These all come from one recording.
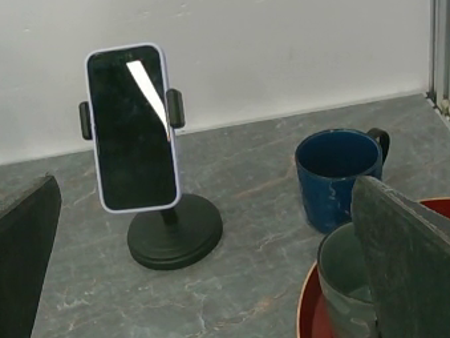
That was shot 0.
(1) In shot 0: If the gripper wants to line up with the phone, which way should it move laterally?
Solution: left
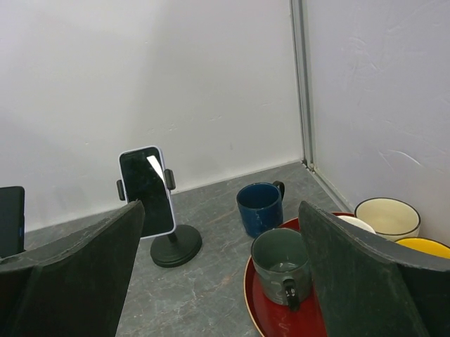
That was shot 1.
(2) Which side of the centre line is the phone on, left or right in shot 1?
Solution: left
